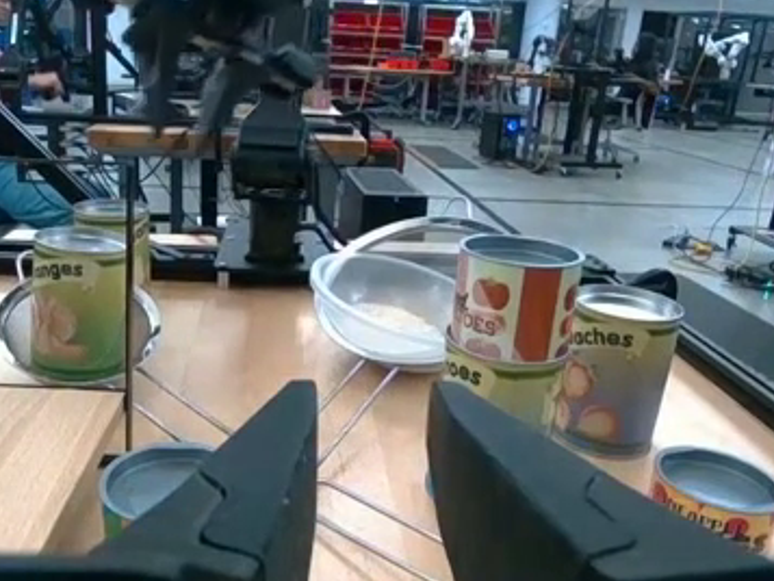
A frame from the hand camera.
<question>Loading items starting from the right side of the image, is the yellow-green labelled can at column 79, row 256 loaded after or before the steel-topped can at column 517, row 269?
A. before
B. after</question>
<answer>B</answer>
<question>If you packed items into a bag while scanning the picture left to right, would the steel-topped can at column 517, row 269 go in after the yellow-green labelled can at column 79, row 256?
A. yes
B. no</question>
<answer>A</answer>
